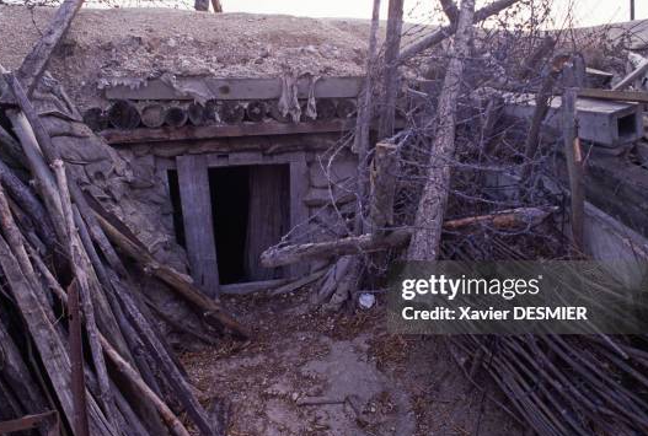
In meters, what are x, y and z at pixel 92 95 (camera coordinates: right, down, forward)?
(-2.26, -1.20, 4.70)

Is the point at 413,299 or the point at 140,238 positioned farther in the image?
the point at 140,238

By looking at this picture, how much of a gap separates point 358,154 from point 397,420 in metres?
2.59

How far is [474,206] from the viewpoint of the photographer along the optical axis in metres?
3.82

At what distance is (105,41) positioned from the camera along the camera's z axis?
5.11 m

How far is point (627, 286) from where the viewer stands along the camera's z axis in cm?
255

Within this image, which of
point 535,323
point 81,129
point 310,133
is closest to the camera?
point 535,323

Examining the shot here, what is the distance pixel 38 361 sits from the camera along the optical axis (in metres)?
2.65

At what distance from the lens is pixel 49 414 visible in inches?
91.1

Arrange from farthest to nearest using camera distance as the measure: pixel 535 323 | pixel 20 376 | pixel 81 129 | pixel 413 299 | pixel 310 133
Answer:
1. pixel 310 133
2. pixel 81 129
3. pixel 413 299
4. pixel 535 323
5. pixel 20 376

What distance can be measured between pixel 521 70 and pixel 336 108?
1.82 meters

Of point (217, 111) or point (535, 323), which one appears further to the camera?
point (217, 111)

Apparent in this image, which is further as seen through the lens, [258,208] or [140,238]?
[258,208]

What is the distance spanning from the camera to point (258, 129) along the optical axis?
4.94 metres

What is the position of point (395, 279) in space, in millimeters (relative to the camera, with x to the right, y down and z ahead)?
(646, 557, 4399)

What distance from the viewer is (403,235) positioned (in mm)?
2705

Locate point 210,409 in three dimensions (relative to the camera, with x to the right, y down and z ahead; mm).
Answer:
(-865, 1465, 3707)

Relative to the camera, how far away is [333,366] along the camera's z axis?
4157 millimetres

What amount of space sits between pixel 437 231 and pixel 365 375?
1534 millimetres

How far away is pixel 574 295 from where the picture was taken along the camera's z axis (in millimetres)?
2729

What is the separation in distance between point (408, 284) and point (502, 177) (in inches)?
46.7

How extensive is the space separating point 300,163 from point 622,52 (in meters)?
3.92

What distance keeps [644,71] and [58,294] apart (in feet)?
15.7
